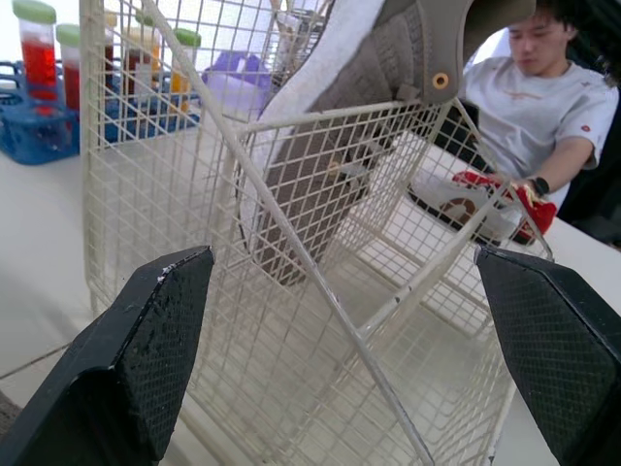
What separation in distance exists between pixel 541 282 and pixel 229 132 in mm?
95

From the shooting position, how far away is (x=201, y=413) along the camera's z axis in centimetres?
23.3

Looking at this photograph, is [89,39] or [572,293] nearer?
[572,293]

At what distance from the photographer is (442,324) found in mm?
366

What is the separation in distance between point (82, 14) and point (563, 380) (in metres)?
0.20

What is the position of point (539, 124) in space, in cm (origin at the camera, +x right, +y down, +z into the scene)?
(63.0, -30.2, 106.4)

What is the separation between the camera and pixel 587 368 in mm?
61

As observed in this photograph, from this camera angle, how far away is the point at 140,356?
61mm

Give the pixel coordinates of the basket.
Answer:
(292, 321)

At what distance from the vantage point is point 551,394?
0.230 ft

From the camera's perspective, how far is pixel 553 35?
971 millimetres

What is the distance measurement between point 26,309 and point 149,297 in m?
0.25

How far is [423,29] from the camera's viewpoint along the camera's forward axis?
20.2 centimetres

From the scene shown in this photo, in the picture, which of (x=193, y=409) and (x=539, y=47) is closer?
(x=193, y=409)

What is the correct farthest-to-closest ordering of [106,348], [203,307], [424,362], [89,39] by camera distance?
[424,362] → [89,39] → [203,307] → [106,348]

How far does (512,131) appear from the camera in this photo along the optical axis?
108.9 cm

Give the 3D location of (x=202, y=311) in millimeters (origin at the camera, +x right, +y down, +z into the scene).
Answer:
(-28, 19, 94)
